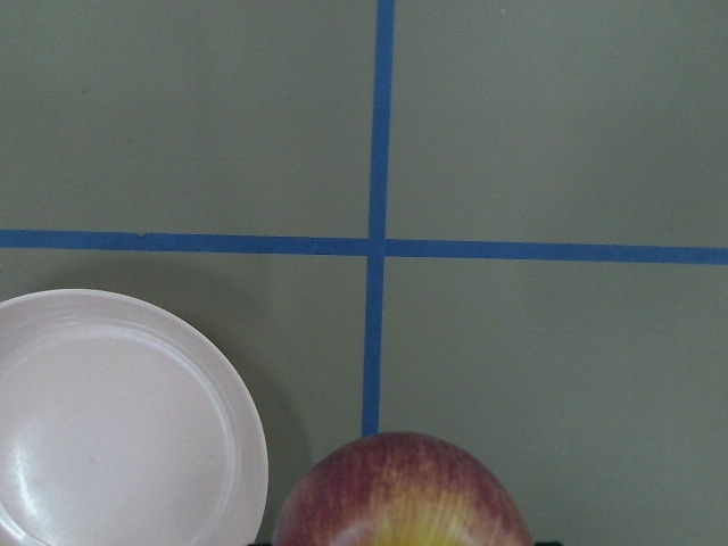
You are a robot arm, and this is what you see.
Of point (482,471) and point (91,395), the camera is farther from point (91,395).
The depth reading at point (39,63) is 29.0 cm.
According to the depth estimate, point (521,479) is 32.2 cm from the camera.
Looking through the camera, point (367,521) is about 13.8 cm away.
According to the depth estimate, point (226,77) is 29.6 cm from the camera.
